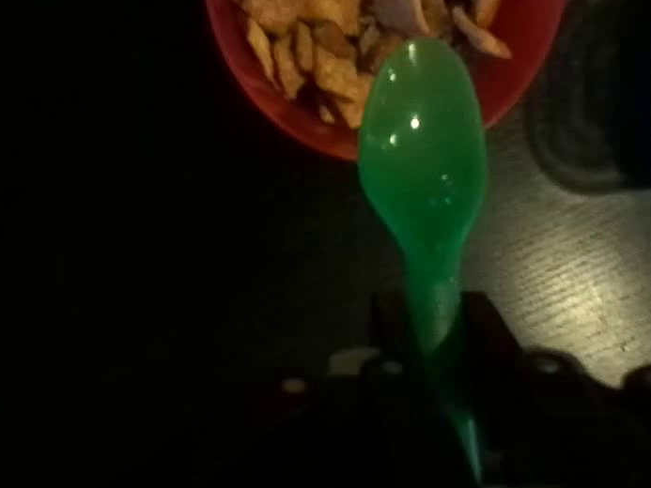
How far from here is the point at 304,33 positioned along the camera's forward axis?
0.24m

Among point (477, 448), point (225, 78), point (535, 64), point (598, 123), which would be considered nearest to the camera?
point (477, 448)

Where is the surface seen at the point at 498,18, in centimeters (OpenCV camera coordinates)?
(6.2, -8.1, 25.2)

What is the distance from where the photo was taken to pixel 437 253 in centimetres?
15.4

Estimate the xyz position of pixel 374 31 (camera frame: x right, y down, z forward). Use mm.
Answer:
(18, -78, 255)

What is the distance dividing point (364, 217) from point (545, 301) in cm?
9.3

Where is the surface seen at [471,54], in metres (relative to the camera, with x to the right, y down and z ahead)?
(0.052, -0.068, 0.251)

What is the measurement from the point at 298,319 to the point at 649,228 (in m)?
0.16

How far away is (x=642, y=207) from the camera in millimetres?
308

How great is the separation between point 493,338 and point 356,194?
0.490ft

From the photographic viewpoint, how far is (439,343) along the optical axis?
152mm

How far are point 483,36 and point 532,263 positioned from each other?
110mm

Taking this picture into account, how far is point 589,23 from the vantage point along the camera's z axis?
0.934 ft

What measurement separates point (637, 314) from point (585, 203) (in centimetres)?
6.1

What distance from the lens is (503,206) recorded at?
29.7 centimetres

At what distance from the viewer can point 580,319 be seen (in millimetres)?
315

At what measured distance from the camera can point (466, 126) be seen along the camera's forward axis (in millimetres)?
157

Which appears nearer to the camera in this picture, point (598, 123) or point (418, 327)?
point (418, 327)

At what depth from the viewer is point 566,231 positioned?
0.30m

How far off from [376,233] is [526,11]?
0.335 ft

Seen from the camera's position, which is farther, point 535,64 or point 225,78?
point 225,78

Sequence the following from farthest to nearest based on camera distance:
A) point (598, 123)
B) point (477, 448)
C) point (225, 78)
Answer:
point (598, 123) > point (225, 78) > point (477, 448)

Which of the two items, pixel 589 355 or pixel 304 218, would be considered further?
pixel 589 355
